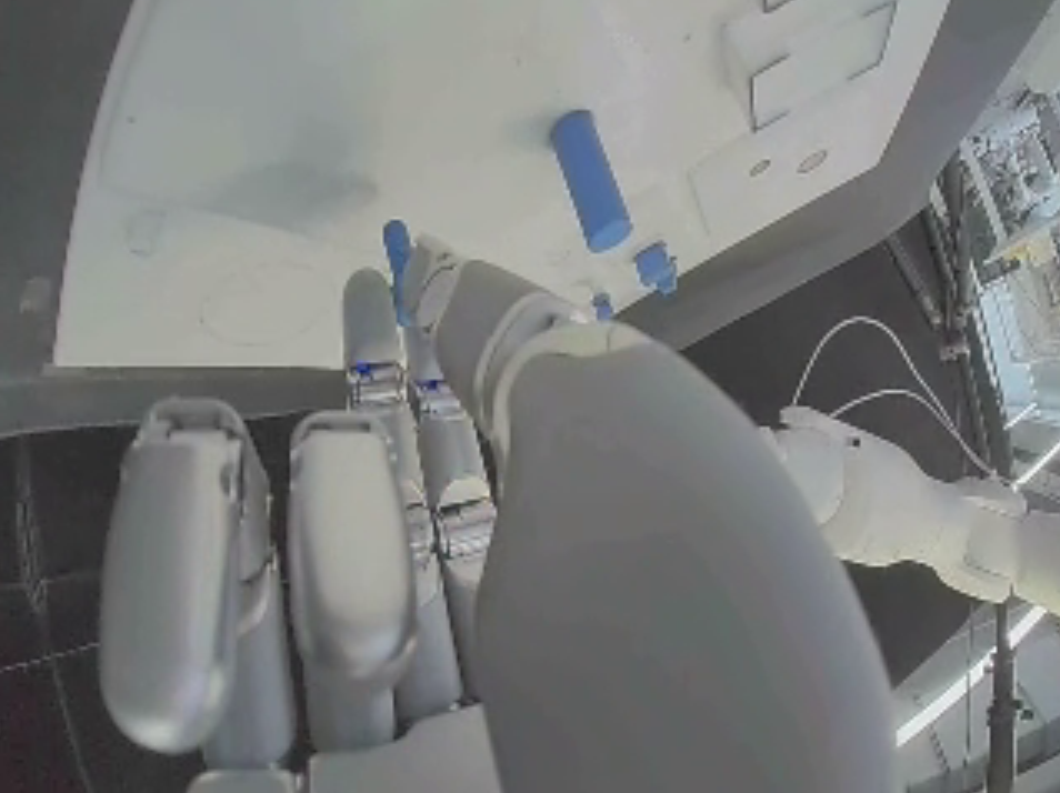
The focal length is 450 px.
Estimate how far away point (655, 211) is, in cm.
24.8
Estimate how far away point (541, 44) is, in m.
0.119
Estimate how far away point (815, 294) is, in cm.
67.7
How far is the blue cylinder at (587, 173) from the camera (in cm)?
13.8
